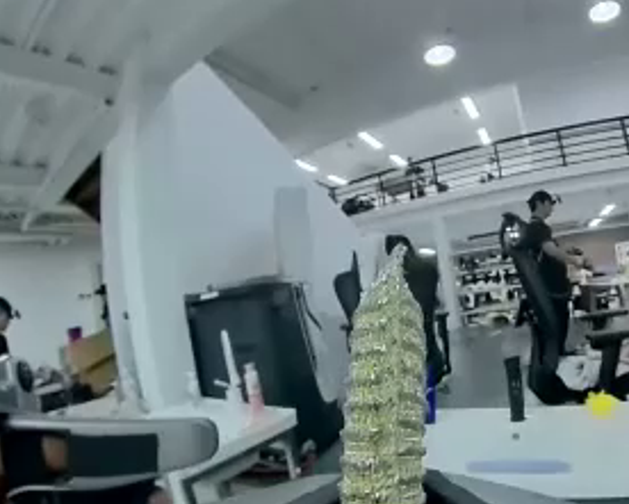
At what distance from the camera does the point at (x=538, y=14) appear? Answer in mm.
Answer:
about 4304mm
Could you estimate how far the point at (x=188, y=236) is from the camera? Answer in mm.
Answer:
about 2323mm
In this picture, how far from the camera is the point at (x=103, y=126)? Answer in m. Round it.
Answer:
about 2.46m
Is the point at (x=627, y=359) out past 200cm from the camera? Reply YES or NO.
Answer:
NO
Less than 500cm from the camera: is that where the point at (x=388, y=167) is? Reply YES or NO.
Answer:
NO
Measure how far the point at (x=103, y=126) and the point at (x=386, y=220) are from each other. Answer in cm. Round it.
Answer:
about 554cm
